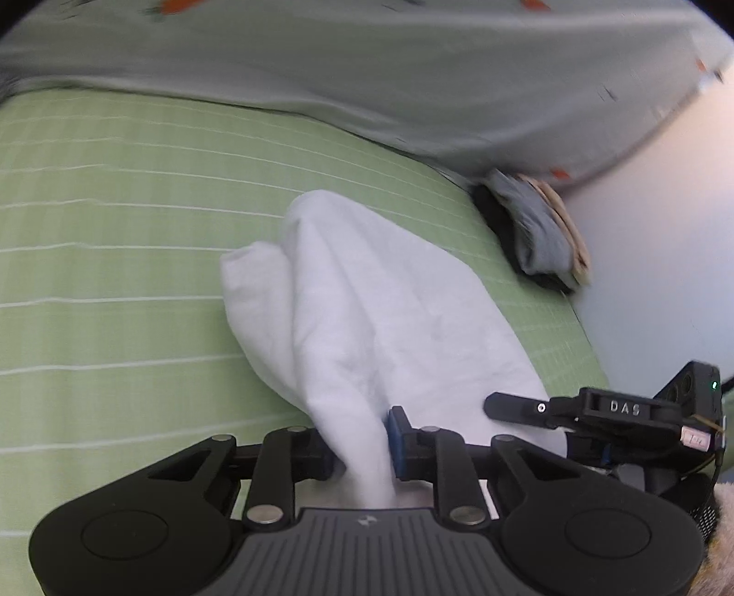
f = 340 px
From where this photo was taken, how far away is the spot at pixel (597, 323)? Answer: 74.6cm or so.
From the camera's point of view, is the spot at pixel (346, 175) more than 20cm away? Return a boolean. Answer: True
What's the depth to the spot at pixel (540, 467)? Answer: 7.5cm or so.
Tell me the distance from the viewpoint to the spot at pixel (600, 244). Answer: The spot at pixel (600, 244) sits about 74.5cm away.
